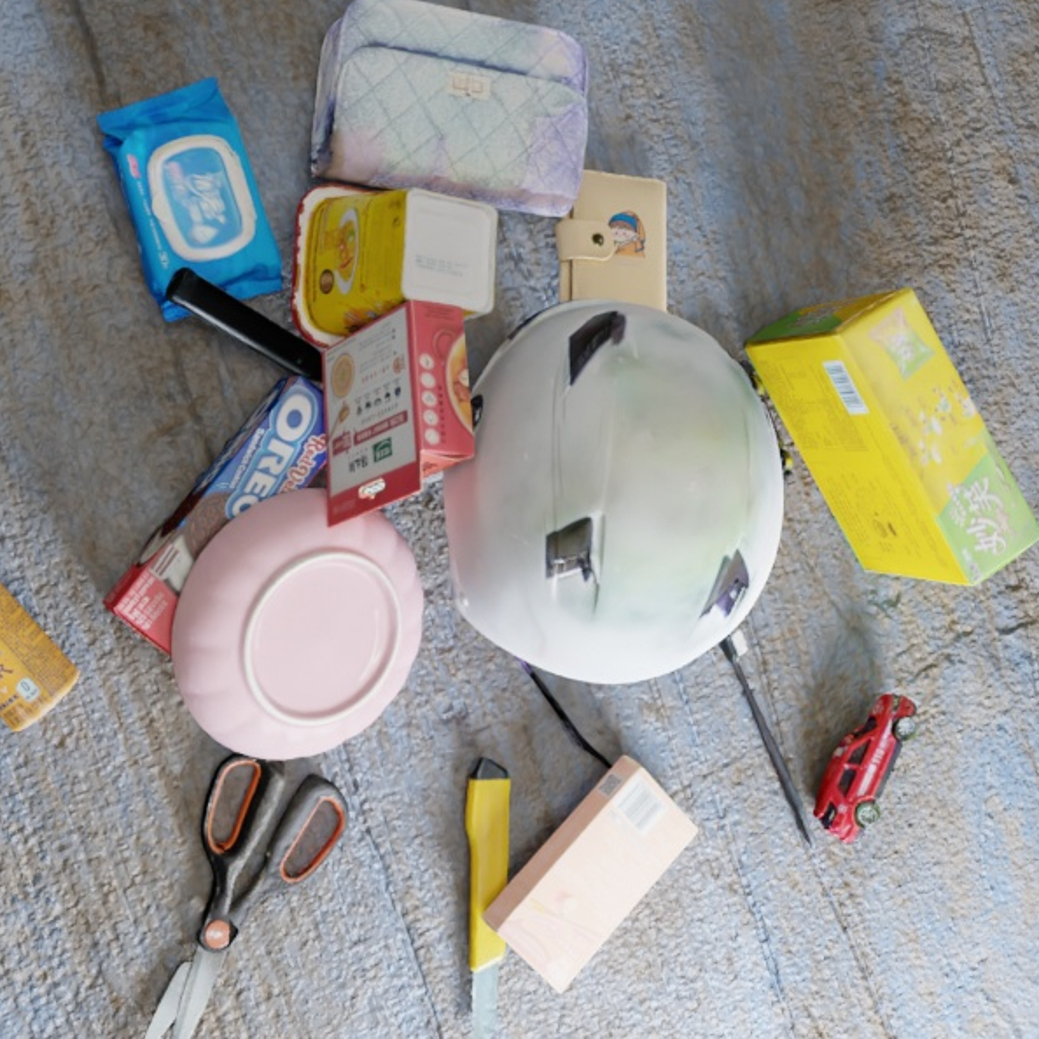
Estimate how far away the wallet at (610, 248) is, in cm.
119.5
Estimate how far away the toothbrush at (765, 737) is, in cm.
122.2
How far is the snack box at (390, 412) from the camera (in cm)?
105.0
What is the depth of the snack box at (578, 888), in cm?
115.8
